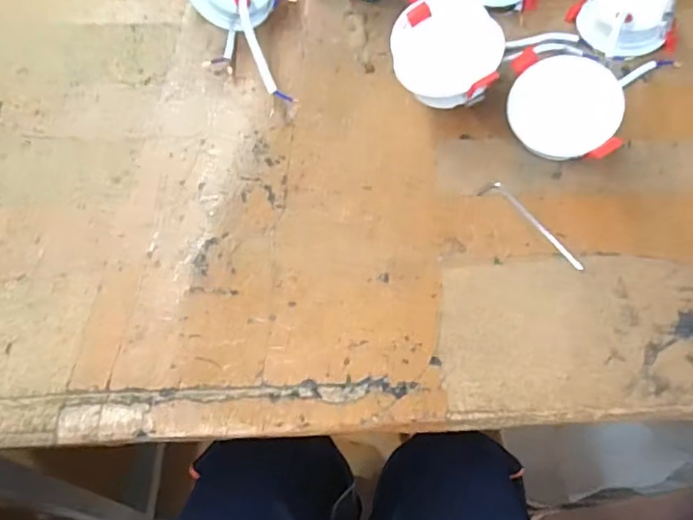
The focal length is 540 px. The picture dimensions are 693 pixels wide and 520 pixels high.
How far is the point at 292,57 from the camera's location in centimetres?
44.8

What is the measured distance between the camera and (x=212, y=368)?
0.998 feet

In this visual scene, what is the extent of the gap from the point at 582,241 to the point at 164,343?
0.260m

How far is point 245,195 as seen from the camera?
0.370 m

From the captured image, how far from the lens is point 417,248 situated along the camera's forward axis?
0.346m

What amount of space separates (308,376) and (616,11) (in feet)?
1.234

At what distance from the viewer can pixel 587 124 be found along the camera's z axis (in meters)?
0.355

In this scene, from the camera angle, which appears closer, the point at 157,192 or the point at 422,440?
the point at 157,192

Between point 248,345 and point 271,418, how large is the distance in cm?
4.5

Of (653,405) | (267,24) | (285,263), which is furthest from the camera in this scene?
(267,24)

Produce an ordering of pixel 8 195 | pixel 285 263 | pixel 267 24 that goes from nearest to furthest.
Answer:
pixel 285 263 < pixel 8 195 < pixel 267 24

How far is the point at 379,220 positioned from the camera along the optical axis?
0.360 meters

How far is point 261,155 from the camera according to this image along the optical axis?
390mm

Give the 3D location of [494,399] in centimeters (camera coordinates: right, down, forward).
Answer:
(8.1, 7.6, 28.8)

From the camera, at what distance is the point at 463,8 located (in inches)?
15.38

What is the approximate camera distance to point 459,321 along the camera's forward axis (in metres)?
0.316

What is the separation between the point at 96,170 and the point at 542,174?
30.8 centimetres

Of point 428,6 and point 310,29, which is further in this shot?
point 310,29

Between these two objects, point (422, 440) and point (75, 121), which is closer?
point (75, 121)

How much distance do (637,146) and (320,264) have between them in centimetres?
24.6

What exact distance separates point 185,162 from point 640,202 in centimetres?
31.2

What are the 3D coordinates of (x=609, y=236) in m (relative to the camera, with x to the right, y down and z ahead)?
(0.169, -0.015, 0.339)

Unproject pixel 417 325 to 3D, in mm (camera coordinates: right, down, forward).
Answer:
(42, 39, 315)
